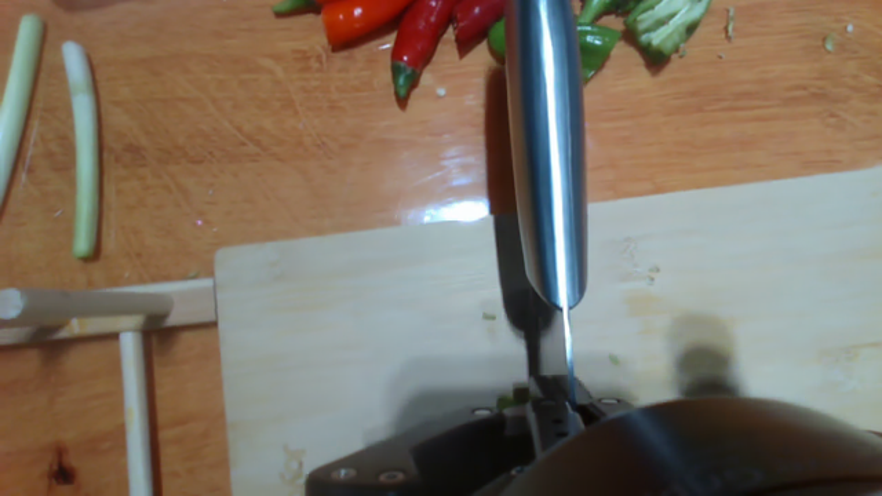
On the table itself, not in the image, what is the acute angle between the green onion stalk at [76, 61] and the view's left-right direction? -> 83 deg
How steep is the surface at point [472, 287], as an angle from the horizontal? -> 1 deg
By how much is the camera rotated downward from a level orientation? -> 84 deg
